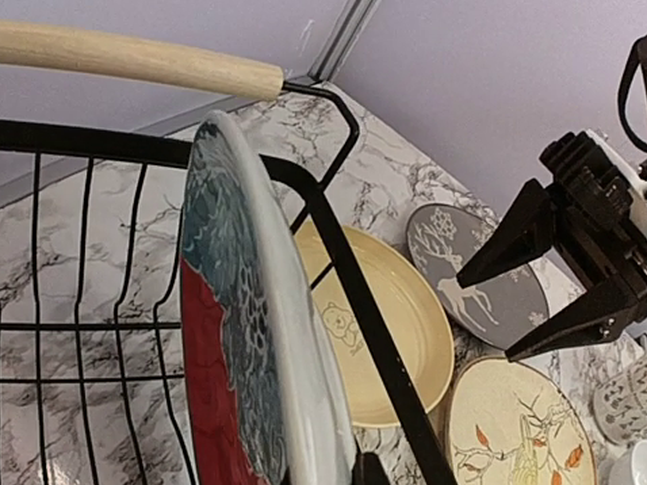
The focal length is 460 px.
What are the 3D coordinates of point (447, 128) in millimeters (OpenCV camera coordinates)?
(196, -181, 690)

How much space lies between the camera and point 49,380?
0.246m

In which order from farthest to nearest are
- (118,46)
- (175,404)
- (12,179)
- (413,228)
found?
(413,228) > (12,179) > (175,404) > (118,46)

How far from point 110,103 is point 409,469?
415 millimetres

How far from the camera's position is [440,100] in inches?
26.64

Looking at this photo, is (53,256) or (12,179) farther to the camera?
(12,179)

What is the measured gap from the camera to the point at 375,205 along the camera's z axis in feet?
1.753

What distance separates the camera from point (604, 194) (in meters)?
0.169

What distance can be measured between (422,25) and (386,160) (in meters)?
0.230

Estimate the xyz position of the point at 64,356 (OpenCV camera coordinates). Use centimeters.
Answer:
(-17.1, 7.6, 26.3)

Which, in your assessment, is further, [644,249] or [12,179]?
[12,179]

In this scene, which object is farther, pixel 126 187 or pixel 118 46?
pixel 126 187

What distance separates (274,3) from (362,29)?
226 mm

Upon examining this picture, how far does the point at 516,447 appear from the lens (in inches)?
14.27

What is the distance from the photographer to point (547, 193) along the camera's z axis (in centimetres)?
25.9

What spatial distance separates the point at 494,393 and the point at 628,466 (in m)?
0.173

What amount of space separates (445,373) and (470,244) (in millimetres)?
228

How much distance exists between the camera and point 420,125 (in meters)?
0.712

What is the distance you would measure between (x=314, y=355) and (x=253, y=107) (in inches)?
20.65

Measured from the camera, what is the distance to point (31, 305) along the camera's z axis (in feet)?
0.894

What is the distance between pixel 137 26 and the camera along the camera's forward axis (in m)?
0.354

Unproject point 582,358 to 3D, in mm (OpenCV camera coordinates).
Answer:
(340, 154, 523)

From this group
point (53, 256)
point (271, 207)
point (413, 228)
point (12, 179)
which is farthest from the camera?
point (413, 228)
